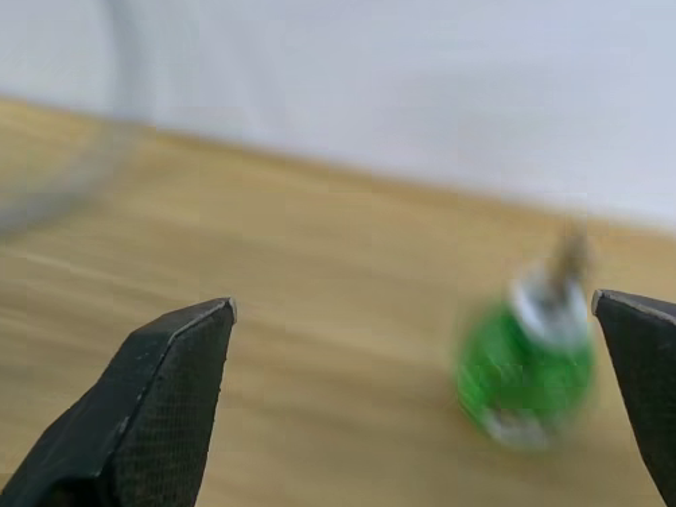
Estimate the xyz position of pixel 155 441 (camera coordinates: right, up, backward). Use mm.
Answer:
(-23, -24, -68)

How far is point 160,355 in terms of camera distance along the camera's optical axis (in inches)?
2.89

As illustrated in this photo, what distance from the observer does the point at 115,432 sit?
0.202ft

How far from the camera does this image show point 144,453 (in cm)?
6.5

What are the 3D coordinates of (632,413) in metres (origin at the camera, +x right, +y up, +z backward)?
(0.051, -0.028, -0.087)

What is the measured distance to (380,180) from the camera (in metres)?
0.289

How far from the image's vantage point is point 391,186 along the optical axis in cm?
28.5

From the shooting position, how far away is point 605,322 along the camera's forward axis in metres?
0.097

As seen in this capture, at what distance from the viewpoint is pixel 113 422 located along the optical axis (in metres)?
0.063

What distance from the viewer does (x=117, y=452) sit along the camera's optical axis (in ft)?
0.197

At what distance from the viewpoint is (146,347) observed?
0.076 metres
